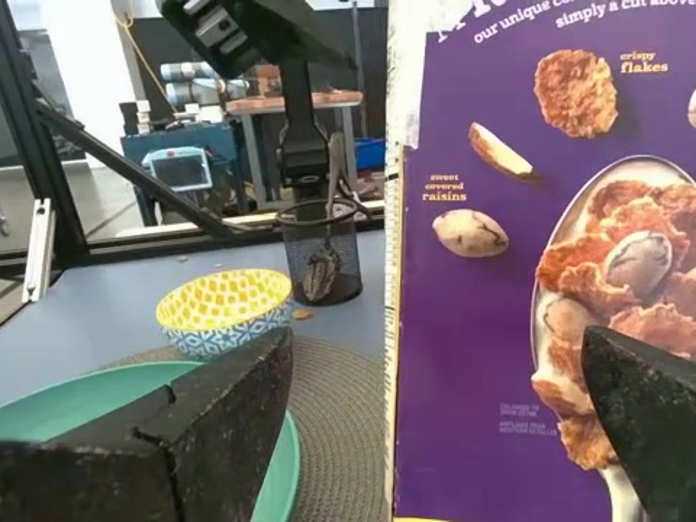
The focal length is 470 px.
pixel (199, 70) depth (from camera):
2.60 m
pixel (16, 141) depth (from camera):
0.66 m
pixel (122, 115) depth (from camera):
2.74 m
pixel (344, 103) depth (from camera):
2.78 m
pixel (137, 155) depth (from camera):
2.66 m
